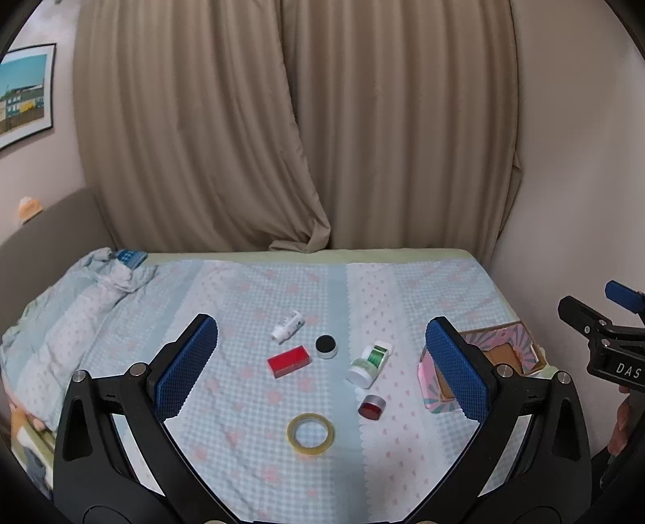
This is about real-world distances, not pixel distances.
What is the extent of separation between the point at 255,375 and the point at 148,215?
3.117 feet

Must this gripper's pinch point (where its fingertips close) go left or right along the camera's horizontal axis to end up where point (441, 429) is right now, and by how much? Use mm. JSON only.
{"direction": "right", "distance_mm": 263}

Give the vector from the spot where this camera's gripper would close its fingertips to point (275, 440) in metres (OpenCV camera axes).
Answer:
(-0.102, 0.379, 0.274)

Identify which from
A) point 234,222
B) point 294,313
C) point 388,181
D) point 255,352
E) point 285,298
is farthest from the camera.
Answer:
point 234,222

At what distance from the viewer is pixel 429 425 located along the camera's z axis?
410 millimetres

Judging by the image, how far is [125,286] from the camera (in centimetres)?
75.0

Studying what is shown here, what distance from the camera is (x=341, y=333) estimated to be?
674 millimetres

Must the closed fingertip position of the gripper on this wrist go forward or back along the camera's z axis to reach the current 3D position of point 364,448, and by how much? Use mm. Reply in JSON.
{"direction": "forward", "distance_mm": 256}

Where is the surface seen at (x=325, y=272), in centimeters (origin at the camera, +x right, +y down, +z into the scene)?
(1.0, 9.0, 90.2)

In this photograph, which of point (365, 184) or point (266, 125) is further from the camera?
point (365, 184)

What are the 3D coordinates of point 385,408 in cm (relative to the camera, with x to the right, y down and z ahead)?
(14.3, 36.9, 46.8)

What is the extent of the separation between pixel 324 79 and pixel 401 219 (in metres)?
0.648

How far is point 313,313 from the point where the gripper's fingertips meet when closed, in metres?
0.632

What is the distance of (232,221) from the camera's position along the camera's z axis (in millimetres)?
1068

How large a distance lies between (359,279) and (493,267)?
2.368 ft

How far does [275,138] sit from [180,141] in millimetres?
402

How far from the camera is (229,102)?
768 millimetres

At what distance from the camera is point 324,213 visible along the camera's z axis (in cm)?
95.3

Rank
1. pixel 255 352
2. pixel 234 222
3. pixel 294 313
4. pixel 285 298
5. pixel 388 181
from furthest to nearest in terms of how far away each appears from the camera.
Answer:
pixel 234 222 → pixel 388 181 → pixel 285 298 → pixel 294 313 → pixel 255 352

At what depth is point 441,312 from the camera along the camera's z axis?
70.1 cm

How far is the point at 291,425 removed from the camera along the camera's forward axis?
1.369 feet

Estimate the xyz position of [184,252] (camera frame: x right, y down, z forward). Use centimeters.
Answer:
(-70.3, 2.3, 111.8)

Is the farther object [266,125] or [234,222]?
[234,222]

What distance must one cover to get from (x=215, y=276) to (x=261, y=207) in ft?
1.097

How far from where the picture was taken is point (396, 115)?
0.794 meters

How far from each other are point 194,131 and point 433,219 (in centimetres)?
109.5
